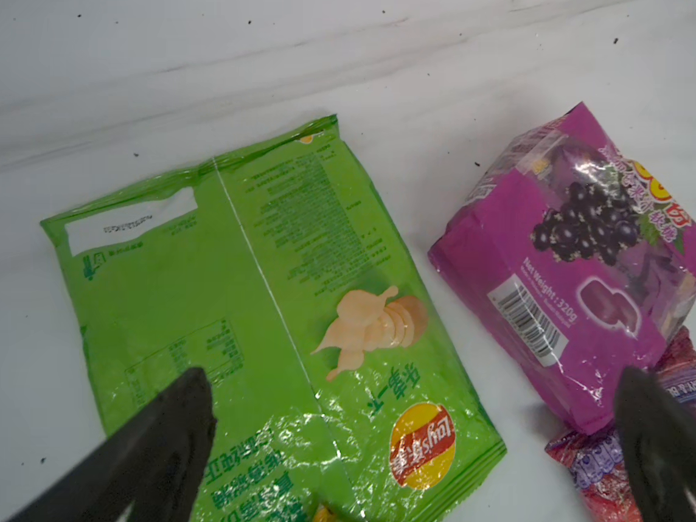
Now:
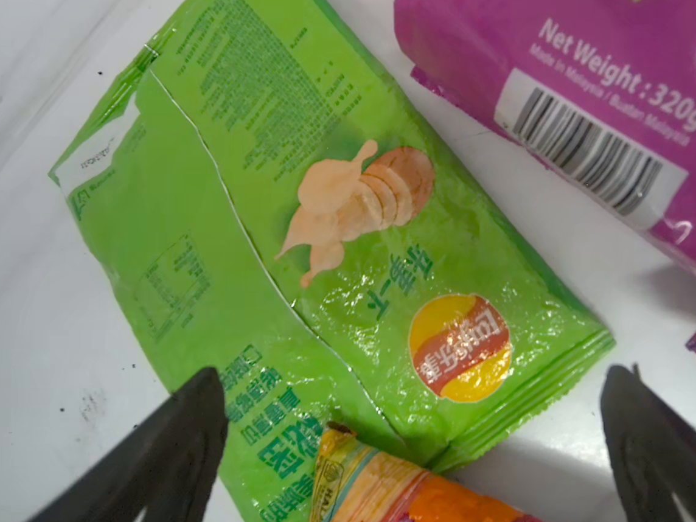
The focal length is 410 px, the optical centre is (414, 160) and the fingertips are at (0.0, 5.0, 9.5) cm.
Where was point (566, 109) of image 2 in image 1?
[529, 299]
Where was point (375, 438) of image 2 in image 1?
out of view
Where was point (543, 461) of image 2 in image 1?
out of view
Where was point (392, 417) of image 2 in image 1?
[365, 502]
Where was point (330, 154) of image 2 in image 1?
[363, 287]
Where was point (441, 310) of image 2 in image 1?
[417, 413]
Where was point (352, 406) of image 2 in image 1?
[334, 492]
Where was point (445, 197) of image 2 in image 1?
[431, 335]
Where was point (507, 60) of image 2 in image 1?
[512, 269]
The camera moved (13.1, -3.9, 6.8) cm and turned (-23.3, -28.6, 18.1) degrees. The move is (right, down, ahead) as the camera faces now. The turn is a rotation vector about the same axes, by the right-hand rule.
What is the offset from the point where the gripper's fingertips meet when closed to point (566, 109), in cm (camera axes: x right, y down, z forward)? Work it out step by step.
Match in image 1: (529, 299)
Lens distortion: small
Without the rotation = (529, 299) rotated by (23.3, 28.6, -18.1) degrees = (826, 48)
Disparity in x = 826 - 566 = 260 px
Pixels from centre = 826 - 414 = 412 px
Depth = (focal length * move right - pixels from centre * move ahead) / disparity = (410 * 13.1 - 412 * 6.8) / 260 = (5371 - 2801.6) / 260 = 2569.4 / 260 = 9.9 cm
Right of the camera = (x - centre x) * depth / focal length = (566 - 414) * 9.9 / 410 = 3.7 cm
Down from the camera = (y - centre y) * depth / focal length = (109 - 160) * 9.9 / 410 = -1.2 cm
Offset = (right, down, depth) - fingertips = (3.7, -1.2, 9.9) - (0.0, 5.0, 9.5) = (3.7, -6.2, 0.4) cm
Would closing now pinch that exact spot? no
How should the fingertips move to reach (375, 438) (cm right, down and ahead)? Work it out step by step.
Match in image 1: out of view, so can't triangulate
Depth ~ 15.9 cm
Right of the camera ~ -1.5 cm
Down from the camera ~ 10.1 cm
Offset = (right, down, depth) - fingertips = (-1.5, 10.1, 15.9) - (0.0, 5.0, 9.5) = (-1.5, 5.1, 6.4) cm
Would closing now pinch that exact spot? no
